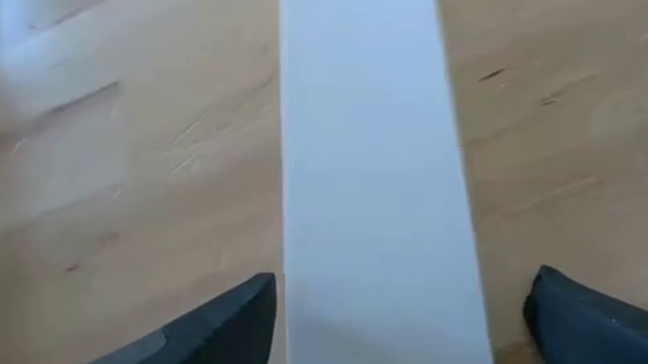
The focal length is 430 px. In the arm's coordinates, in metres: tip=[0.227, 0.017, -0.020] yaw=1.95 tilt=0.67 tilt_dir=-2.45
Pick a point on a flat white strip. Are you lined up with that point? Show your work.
Flat white strip: pixel (379, 216)
Spot straight below the gripper: (401, 294)
Offset right in the picture ≈ -0.003 m
Offset up in the picture ≈ 0.019 m
Picture right, in the arm's axes = (cos(yaw), sin(yaw)) = (cos(1.95), sin(1.95)) = (-0.370, 0.929)
Picture up, in the arm's axes = (-sin(yaw), cos(yaw)) = (-0.929, -0.370)
Move = offset right · picture right + offset up · picture up = -0.003 · (-0.370, 0.929) + 0.019 · (-0.929, -0.370) = (-0.017, -0.010) m
New position = tip + move = (0.227, 0.017) + (-0.017, -0.010) = (0.210, 0.007) m
Length of the move = √((-0.017)² + (-0.010)²) = 0.01972 m
Lined up (within 0.02 m)? 0.01972 < 0.02, so yes
